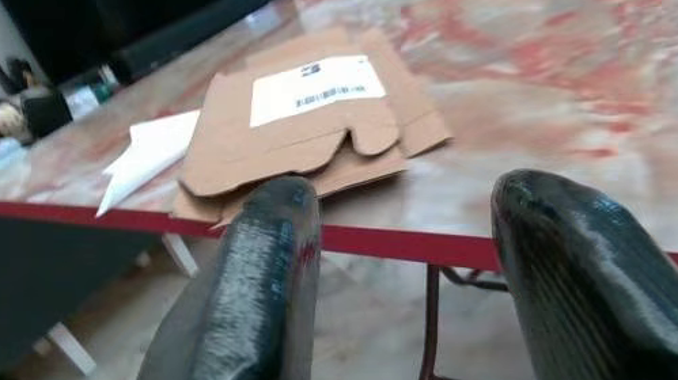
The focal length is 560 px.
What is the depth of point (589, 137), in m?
0.26
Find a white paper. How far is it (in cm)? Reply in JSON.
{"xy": [313, 86], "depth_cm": 39.5}
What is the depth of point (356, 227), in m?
0.26
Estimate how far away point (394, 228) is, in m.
0.24
